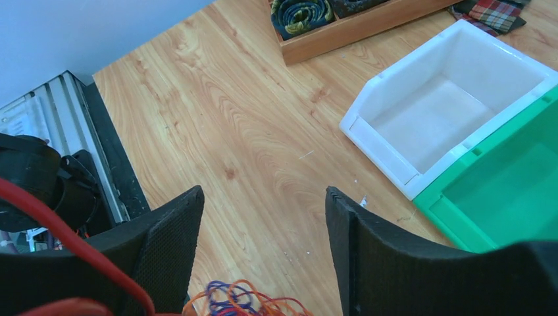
- what's the forward distance to the wooden tray at pixel (396, 12) from the fingertips along the gripper's pointing direction
Answer in millimetres. Number only.
= 338
- Estimate the distance from the fingertips to the white bin at pixel (429, 108). Answer in millimetres. Number only.
= 311
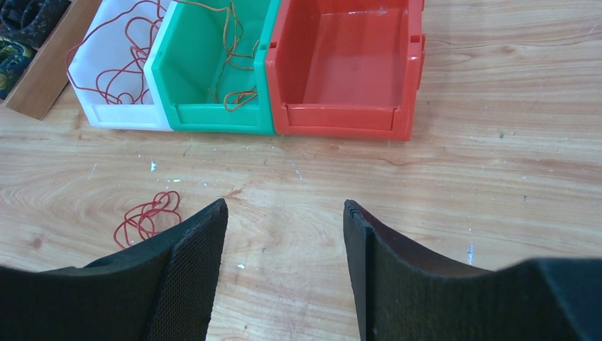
- what's the forward distance to the red bin at pixel (346, 58) from the fingertips along the gripper's pointing direction
Answer in millimetres. Number only.
= 220
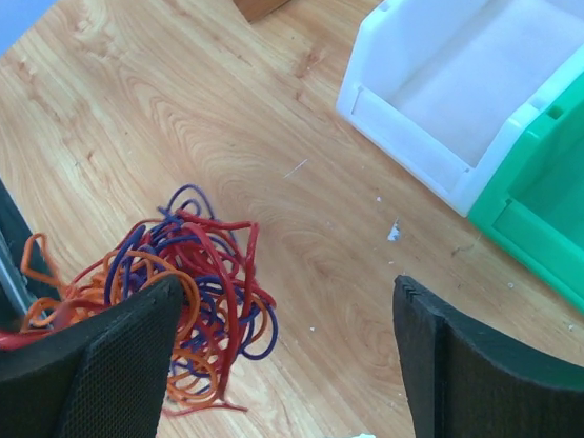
- what's the forward distance to the white bin at pixel (476, 45) from the fingertips along the gripper's pointing direction
Answer in millimetres. Number only.
= 240
